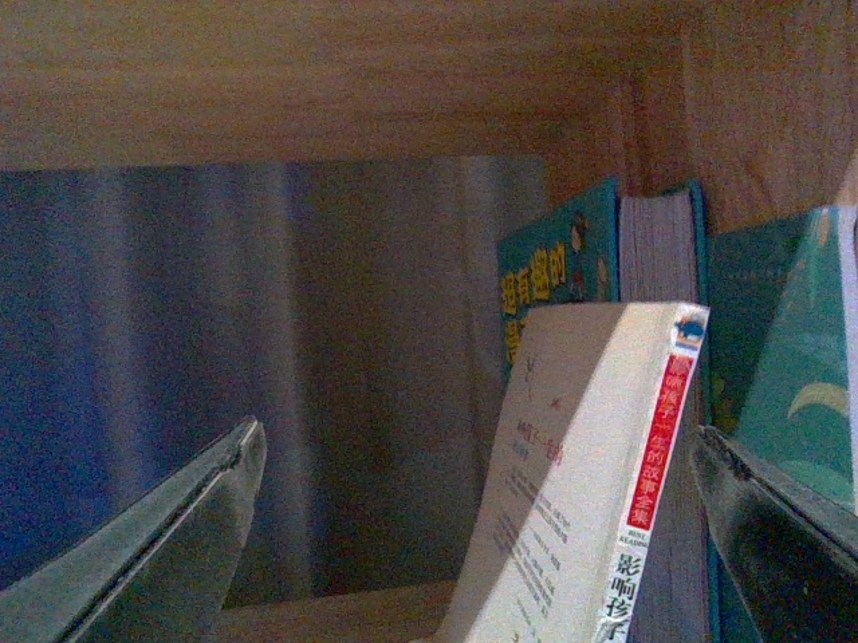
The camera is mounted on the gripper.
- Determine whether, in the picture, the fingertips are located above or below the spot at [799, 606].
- above
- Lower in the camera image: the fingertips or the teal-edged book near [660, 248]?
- the fingertips
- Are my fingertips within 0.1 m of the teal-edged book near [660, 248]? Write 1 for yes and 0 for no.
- 0
